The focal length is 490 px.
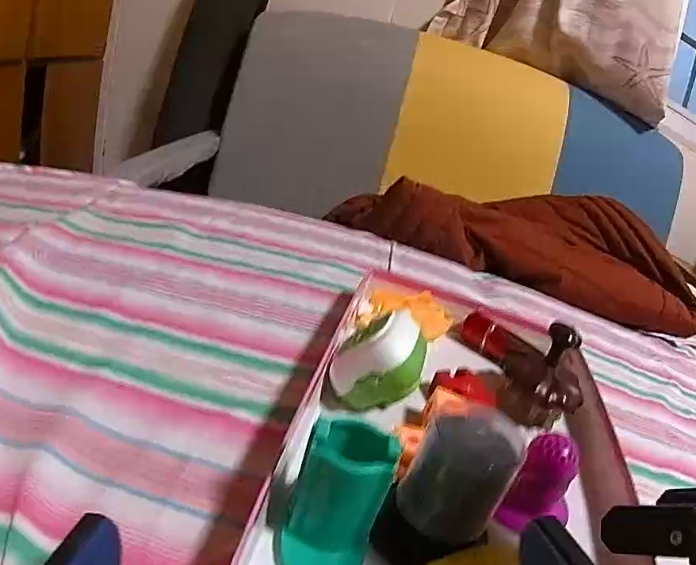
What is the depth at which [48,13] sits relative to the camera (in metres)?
0.896

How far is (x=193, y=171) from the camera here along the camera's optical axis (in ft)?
3.585

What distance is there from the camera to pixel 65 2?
94.1 centimetres

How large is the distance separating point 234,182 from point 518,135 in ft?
2.141

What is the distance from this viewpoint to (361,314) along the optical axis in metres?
0.356

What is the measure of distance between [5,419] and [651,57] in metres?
1.311

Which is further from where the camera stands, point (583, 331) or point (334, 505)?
point (583, 331)

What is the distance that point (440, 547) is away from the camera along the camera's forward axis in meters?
0.173

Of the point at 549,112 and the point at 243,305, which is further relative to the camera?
the point at 549,112

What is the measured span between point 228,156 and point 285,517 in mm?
1002

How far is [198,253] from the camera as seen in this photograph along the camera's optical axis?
43.2 cm

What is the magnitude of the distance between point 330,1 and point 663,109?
2.895 feet

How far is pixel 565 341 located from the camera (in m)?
0.289

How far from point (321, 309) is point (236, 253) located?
0.371ft

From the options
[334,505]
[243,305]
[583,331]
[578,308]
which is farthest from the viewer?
[578,308]

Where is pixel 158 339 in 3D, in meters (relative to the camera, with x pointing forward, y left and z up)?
(0.302, 0.124, -0.035)

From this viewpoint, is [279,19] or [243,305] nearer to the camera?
[243,305]

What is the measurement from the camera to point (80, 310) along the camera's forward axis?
311 millimetres

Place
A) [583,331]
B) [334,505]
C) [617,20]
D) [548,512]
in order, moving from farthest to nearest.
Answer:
1. [617,20]
2. [583,331]
3. [548,512]
4. [334,505]

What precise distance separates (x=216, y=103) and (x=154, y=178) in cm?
45.2

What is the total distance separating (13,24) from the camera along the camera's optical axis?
78.4 centimetres

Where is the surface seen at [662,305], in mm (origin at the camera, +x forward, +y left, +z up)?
(552, -418, -11)

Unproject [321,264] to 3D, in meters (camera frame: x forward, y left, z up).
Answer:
(0.466, 0.025, 0.018)
